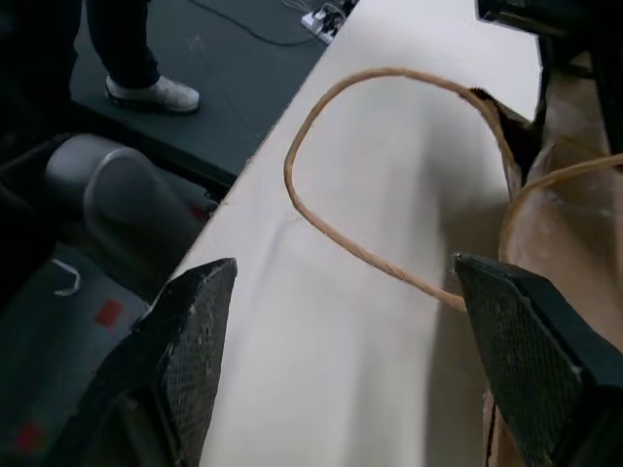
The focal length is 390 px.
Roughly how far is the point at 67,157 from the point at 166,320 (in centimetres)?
28.2

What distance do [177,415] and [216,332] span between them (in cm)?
2.4

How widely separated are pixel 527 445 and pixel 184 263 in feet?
0.499

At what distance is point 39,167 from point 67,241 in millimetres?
71

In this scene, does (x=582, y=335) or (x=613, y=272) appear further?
(x=613, y=272)

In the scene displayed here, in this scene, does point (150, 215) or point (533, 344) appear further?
point (150, 215)

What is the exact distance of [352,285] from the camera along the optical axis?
0.680ft

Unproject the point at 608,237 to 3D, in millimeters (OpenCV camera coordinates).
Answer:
(120, 1, 151)

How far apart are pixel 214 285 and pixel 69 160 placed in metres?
0.268

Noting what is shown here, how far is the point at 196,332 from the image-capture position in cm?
7.2

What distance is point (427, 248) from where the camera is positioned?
24.0 centimetres

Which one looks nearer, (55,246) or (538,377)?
(538,377)

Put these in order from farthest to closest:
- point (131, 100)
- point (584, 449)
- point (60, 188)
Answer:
point (131, 100), point (60, 188), point (584, 449)

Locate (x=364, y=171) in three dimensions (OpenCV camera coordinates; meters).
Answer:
(0.038, -0.042, 0.251)

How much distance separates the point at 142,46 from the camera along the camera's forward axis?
89.2 cm

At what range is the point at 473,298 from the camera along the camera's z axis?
94mm

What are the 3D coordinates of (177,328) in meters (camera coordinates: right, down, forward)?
(-0.022, 0.016, 0.066)

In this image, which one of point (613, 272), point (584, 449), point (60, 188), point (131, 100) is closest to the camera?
point (584, 449)

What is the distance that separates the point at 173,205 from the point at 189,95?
777mm

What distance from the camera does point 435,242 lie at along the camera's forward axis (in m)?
0.244

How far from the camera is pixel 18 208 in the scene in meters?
0.270

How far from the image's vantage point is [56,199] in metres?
0.290

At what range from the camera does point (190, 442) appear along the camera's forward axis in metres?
0.069
